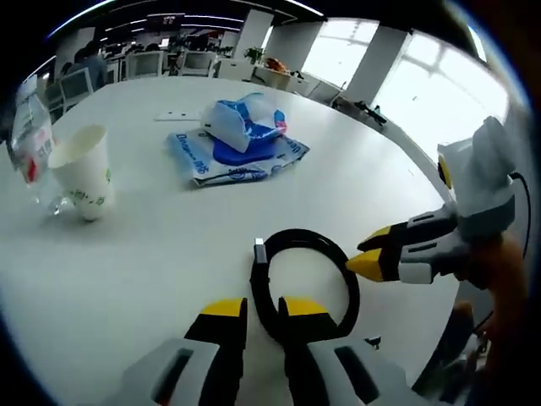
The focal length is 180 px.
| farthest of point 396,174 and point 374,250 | point 396,174 |
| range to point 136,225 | 148 millimeters |
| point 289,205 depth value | 230 millimeters |
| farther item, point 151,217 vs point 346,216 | point 346,216 |
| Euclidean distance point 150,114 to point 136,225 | 336 millimeters |
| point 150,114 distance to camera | 312 millimeters |
